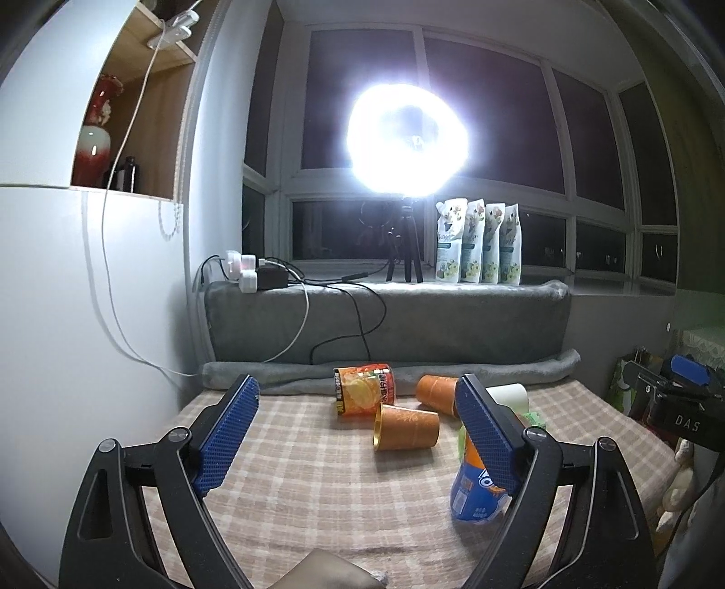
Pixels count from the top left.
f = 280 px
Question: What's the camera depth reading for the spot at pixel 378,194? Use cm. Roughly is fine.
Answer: Roughly 121 cm

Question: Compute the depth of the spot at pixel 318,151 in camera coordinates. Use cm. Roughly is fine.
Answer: Roughly 117 cm

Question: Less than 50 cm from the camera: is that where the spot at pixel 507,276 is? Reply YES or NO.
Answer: NO

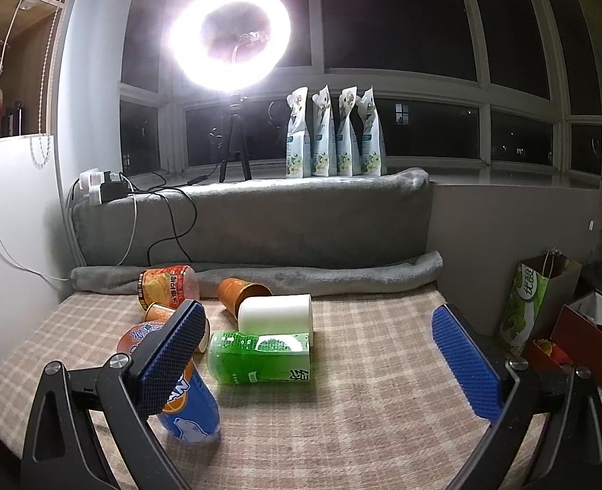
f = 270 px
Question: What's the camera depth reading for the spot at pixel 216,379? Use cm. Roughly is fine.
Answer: Roughly 28 cm

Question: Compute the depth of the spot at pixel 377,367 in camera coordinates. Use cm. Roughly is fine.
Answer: Roughly 31 cm

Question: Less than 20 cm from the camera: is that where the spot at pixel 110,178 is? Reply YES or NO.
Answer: NO

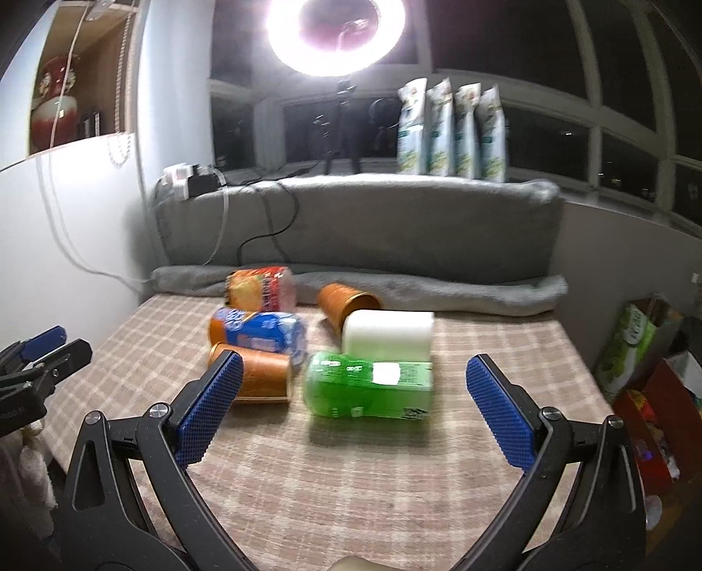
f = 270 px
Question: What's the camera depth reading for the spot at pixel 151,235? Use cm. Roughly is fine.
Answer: Roughly 53 cm

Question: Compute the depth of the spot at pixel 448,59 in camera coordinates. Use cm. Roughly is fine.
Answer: Roughly 82 cm

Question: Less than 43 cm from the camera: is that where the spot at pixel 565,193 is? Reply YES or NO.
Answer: NO

